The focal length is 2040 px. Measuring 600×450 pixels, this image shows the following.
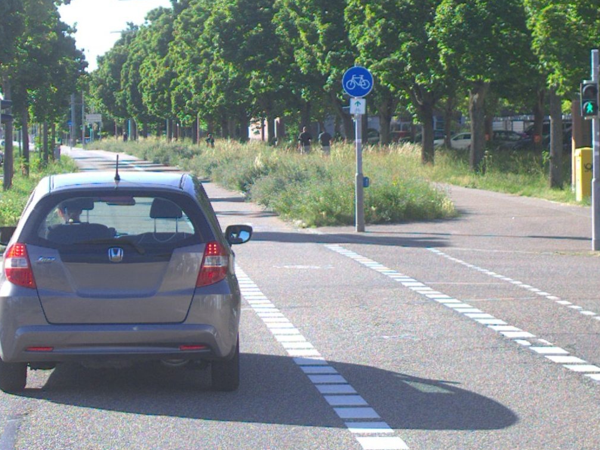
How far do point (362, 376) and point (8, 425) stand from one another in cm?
368

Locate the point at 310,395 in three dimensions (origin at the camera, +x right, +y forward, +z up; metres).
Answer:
(0.07, 14.11, -1.17)

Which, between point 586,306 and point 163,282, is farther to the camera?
point 586,306

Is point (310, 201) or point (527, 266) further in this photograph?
point (310, 201)

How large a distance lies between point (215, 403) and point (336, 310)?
8.21 meters

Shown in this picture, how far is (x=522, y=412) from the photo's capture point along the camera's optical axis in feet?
43.9

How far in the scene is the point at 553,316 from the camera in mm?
20883

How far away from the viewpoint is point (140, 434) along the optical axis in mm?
12206

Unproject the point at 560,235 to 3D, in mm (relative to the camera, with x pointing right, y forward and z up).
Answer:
(4725, 37275, -193)

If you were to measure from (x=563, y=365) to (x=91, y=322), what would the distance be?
4.86 m

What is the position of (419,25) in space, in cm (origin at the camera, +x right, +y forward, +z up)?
(393, 6782, 656)

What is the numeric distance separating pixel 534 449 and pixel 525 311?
10.1 metres

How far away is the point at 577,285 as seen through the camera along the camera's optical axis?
25724 millimetres

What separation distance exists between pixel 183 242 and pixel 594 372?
359 cm

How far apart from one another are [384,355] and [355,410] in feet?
12.5

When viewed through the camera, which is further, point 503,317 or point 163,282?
point 503,317

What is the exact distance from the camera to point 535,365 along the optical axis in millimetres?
16479

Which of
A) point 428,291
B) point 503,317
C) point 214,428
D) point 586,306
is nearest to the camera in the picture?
point 214,428

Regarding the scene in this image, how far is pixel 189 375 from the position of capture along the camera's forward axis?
523 inches

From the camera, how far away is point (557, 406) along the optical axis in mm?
13686

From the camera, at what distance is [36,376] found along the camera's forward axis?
44.6 ft

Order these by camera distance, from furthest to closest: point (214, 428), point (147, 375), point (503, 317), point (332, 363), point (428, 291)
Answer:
1. point (428, 291)
2. point (503, 317)
3. point (332, 363)
4. point (147, 375)
5. point (214, 428)

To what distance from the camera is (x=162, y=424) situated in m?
12.5
